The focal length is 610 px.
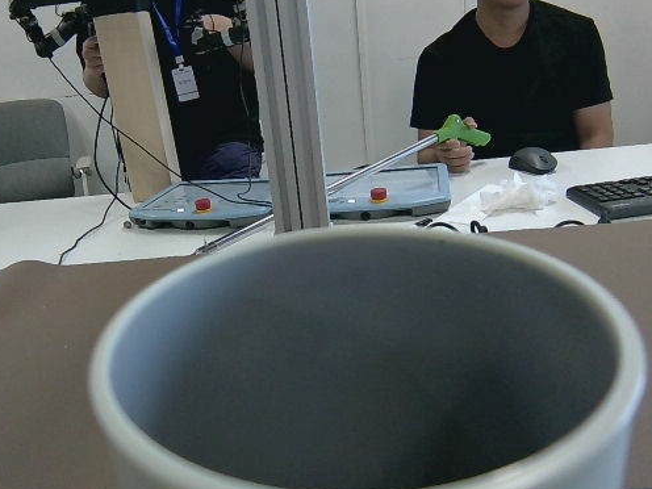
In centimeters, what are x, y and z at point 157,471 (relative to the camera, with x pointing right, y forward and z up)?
(-2.2, 7.7, -2.9)

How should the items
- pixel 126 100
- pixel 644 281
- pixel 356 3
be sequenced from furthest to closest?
pixel 356 3
pixel 126 100
pixel 644 281

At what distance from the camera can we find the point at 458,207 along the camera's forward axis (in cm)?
108.1

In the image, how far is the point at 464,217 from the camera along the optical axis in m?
1.035

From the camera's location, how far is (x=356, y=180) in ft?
3.888

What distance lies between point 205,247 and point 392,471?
855 millimetres

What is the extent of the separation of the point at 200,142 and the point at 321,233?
61.34 inches

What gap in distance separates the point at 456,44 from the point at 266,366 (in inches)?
61.07

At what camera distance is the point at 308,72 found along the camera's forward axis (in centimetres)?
61.9

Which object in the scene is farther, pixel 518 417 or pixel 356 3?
pixel 356 3

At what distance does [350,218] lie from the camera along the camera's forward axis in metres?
1.077

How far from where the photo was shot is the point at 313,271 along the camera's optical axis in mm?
137

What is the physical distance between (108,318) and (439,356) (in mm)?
523

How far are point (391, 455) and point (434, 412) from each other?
0.016 meters

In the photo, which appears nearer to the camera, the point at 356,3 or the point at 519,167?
the point at 519,167

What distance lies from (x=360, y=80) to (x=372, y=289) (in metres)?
2.436

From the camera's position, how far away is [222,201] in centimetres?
115.4

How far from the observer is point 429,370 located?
0.141 meters

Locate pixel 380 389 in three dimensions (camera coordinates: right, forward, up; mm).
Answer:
(13, 146, -35)

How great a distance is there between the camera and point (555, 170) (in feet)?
4.040

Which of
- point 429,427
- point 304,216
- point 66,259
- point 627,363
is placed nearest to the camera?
point 627,363

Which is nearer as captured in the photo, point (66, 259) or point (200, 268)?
point (200, 268)

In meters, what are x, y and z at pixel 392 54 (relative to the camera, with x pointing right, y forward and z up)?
(0.264, 2.443, 0.760)
